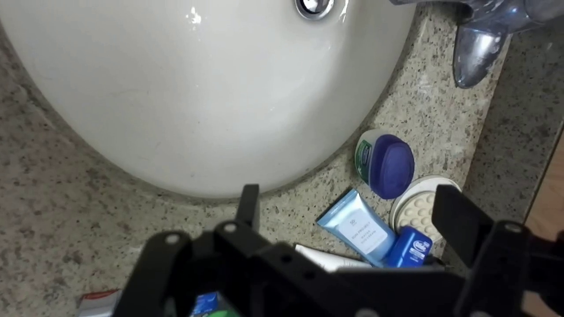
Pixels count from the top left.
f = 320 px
Estimate the true distance between the jar near [391, 166] and the blue floss box near [410, 247].
Options: 120 mm | 214 mm
Answer:
120 mm
How far is the round white dish near [418, 207] from the blue tube near [361, 226]?
Options: 236 mm | 67 mm | 125 mm
Answer:
67 mm
depth from camera for point [73, 154]
Options: 265 mm | 478 mm | 865 mm
Answer:
265 mm
